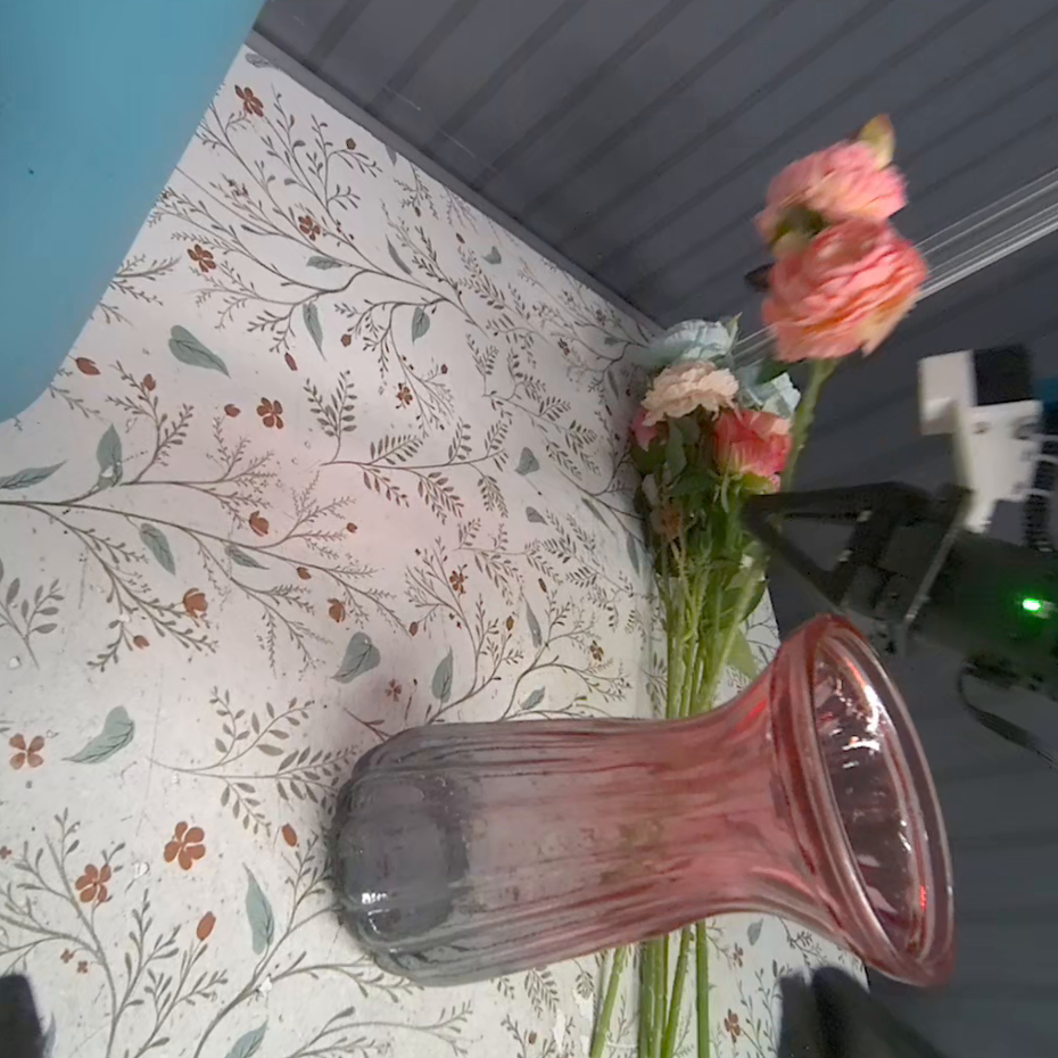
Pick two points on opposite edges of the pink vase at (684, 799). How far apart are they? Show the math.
True size: about 22.4 cm
Edges: (339, 800), (935, 799)
Apparent size = sqrt((935 - 339)^2 + (800 - 799)^2) = 596 px
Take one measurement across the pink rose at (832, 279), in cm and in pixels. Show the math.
True size: about 6.7 cm
Edges: (808, 241), (875, 347)
Apparent size = sqrt((875 - 808)^2 + (347 - 241)^2) = 125 px
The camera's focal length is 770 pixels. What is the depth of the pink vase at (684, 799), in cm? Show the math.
Distance from the camera = focal length * true size / apparent size = 770 * 22.4 / 596 = 28.9 cm
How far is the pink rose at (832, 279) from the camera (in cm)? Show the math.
Distance from the camera = focal length * true size / apparent size = 770 * 6.7 / 125 = 41.3 cm
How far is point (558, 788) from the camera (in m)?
0.27
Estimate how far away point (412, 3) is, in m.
0.50
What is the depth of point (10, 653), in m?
0.27
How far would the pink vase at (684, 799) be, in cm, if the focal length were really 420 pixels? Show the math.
Distance from the camera = focal length * true size / apparent size = 420 * 22.4 / 596 = 15.8 cm
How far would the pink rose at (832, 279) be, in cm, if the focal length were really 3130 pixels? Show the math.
Distance from the camera = focal length * true size / apparent size = 3130 * 6.7 / 125 = 167.8 cm
